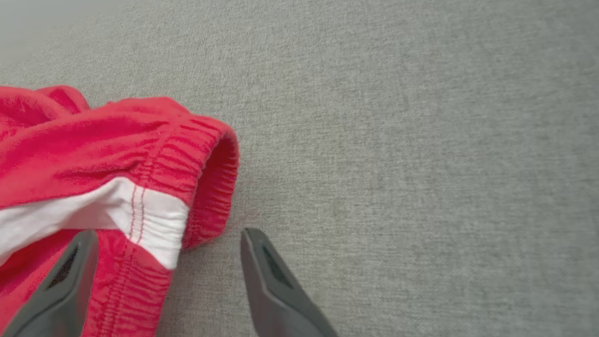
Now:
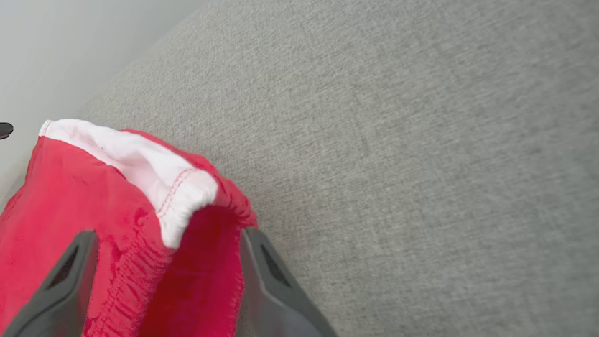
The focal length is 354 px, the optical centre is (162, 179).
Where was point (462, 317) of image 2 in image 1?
[469, 243]
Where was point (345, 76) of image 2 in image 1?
[393, 46]
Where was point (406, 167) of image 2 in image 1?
[439, 127]
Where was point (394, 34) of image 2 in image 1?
[443, 26]
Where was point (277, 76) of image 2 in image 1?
[324, 31]
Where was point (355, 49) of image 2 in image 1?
[406, 28]
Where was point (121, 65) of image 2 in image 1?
out of view
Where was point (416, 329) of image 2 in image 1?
[427, 247]
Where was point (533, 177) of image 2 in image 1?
[542, 154]
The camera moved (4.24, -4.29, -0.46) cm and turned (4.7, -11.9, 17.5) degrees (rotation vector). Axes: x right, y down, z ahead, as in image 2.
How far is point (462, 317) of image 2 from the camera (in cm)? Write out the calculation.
Match in image 1: (469, 243)
Lens distortion: too large to triangulate
Depth ≈ 9.4 cm
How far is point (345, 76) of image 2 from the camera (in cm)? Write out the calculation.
Match in image 1: (393, 46)
Lens distortion: small
Without the rotation = (393, 46) rotated by (-4.7, 11.9, -17.5) degrees = (445, -23)
Shift in x = 445 - 345 = 100 px
Pixels from centre = 445 - 162 = 283 px
Depth = (focal length × move right - pixels from centre × move ahead) / shift = (354 × 4.24 - 283 × (-0.46)) / 100 = (1500.96 - (-130.18)) / 100 = 1631.14 / 100 = 16.3 cm
